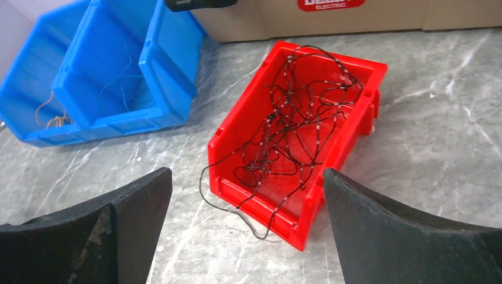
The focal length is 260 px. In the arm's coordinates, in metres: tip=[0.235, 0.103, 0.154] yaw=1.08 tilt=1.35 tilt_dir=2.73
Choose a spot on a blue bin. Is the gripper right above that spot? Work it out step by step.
Blue bin: pixel (124, 89)
Going straight down, the gripper lands at: (292, 211)
Error right in the picture ≈ -0.279 m
Error up in the picture ≈ 0.227 m
Picture right, in the arm's axes = (cos(yaw), sin(yaw)) = (cos(1.08), sin(1.08)) = (0.471, 0.882)
Picture up, in the arm's axes = (-sin(yaw), cos(yaw)) = (-0.882, 0.471)
Move = error right × picture right + error up × picture up = -0.279 × (0.471, 0.882) + 0.227 × (-0.882, 0.471) = (-0.332, -0.139) m
New position = tip + move = (0.235, 0.103) + (-0.332, -0.139) = (-0.097, -0.036) m
Distance to move = √((-0.332)² + (-0.139)²) = 0.360 m
Lined up (within 0.02 m)? 0.360 ≥ 0.02, so no
